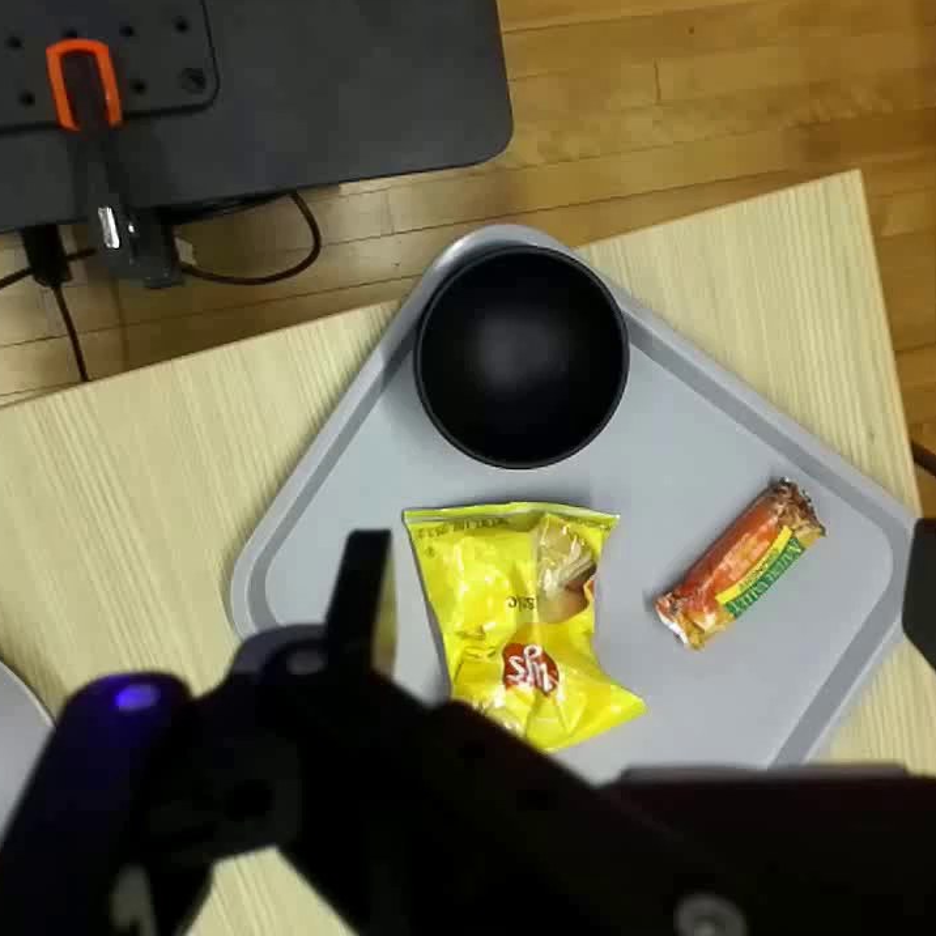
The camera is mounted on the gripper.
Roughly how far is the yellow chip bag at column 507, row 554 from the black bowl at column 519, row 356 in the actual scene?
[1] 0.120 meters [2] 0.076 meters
1
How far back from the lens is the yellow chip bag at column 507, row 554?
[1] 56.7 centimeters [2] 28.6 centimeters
1
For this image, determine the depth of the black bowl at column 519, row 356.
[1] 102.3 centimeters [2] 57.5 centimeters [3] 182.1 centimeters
2
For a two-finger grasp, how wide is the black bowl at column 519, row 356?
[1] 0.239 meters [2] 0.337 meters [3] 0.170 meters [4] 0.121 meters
4
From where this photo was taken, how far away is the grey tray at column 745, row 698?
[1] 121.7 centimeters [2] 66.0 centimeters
2
